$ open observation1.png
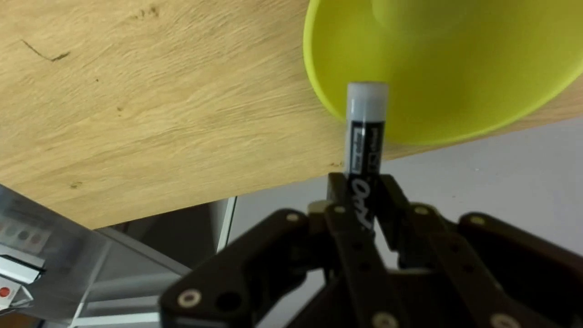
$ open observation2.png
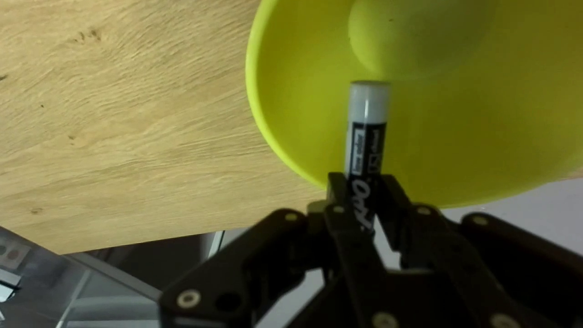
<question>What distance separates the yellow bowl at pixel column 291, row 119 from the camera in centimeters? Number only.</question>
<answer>18.2</answer>
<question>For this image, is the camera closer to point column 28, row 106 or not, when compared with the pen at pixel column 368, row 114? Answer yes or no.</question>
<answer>no</answer>
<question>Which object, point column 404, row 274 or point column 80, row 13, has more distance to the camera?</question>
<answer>point column 80, row 13</answer>
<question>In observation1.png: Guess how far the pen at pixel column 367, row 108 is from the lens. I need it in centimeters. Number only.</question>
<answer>15.0</answer>
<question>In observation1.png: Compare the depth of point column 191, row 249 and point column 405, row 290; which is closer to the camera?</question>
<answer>point column 405, row 290</answer>
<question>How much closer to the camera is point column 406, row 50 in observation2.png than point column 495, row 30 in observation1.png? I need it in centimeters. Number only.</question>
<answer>3.1</answer>
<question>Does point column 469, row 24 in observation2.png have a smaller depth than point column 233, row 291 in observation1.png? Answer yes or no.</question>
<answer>no</answer>
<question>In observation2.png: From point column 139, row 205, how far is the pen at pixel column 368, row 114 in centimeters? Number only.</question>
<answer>33.0</answer>
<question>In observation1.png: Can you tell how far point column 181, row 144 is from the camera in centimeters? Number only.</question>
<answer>39.0</answer>
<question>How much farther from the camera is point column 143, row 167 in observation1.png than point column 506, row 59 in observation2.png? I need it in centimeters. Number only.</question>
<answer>24.6</answer>
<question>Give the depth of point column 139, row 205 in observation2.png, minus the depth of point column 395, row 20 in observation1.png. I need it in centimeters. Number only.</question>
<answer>13.6</answer>
